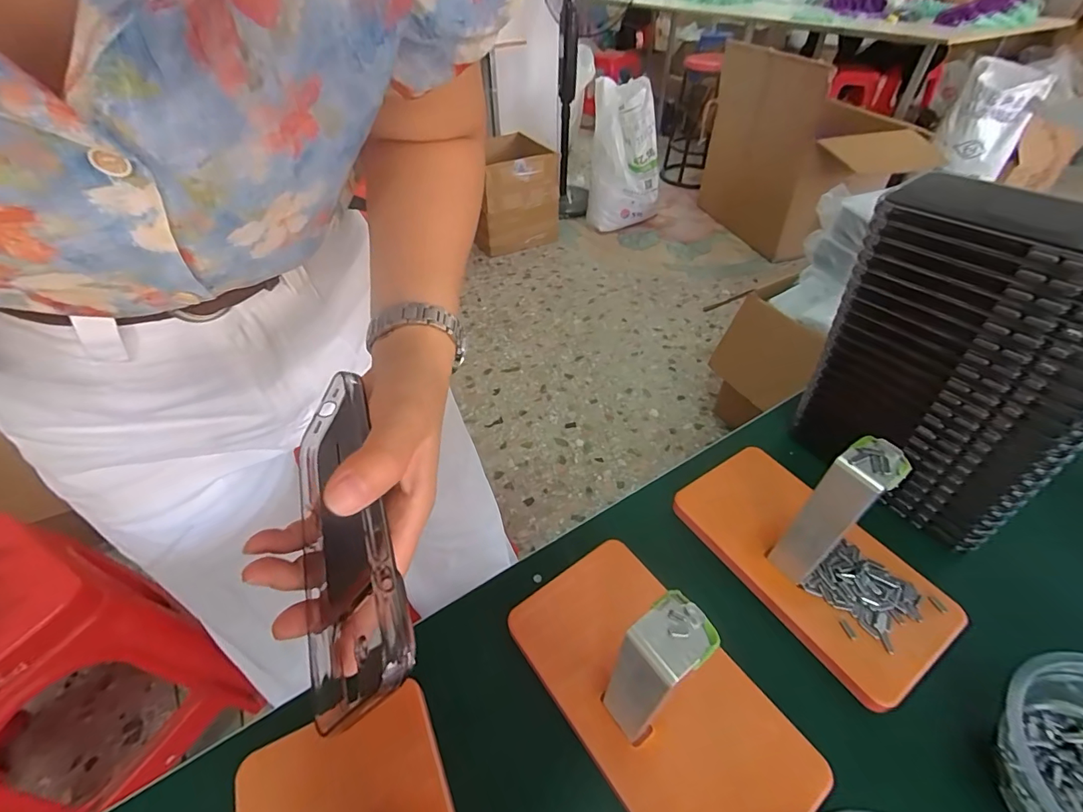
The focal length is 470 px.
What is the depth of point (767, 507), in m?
0.328
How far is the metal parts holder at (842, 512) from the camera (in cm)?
29.0
